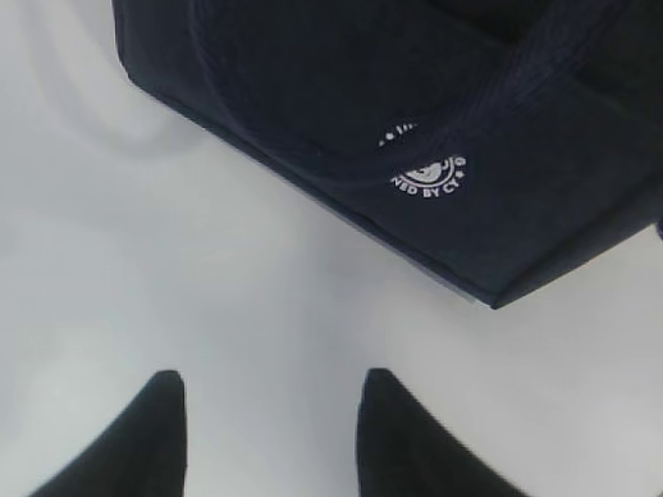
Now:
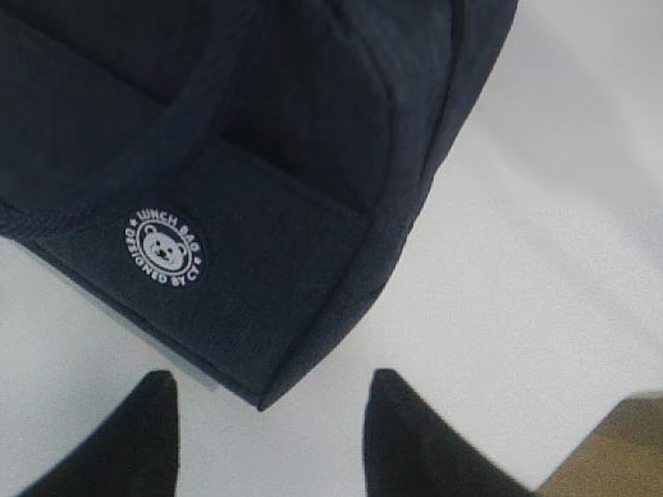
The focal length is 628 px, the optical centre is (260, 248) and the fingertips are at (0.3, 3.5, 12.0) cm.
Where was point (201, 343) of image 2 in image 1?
[442, 249]
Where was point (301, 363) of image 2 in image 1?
[549, 270]
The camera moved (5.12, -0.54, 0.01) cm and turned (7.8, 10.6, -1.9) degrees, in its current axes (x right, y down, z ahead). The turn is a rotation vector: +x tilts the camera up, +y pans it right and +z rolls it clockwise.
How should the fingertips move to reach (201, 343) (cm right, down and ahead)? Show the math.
Same point in image 1: (442, 249)
Lens distortion: small
With the camera's turn undone = (442, 249) rotated by (-7.8, -10.6, 1.9) degrees = (321, 338)
Parallax in x = 321 - 201 = 120 px
Pixels from centre = 321 - 260 = 61 px
Depth = (focal length * move right - pixels from centre * move ahead) / parallax = (628 * 5.12 - 61 * 0.01) / 120 = (3215.36 - 0.61) / 120 = 3214.75 / 120 = 26.8 cm
Right of the camera = (x - centre x) * depth / focal length = (201 - 260) * 26.8 / 628 = -2.5 cm
Down from the camera = (y - centre y) * depth / focal length = (343 - 248) * 26.8 / 628 = 4.1 cm
Offset = (right, down, depth) - fingertips = (-2.5, 4.1, 26.8) - (0.3, 3.5, 12.0) = (-2.8, 0.6, 14.8) cm
Between the fingers? no
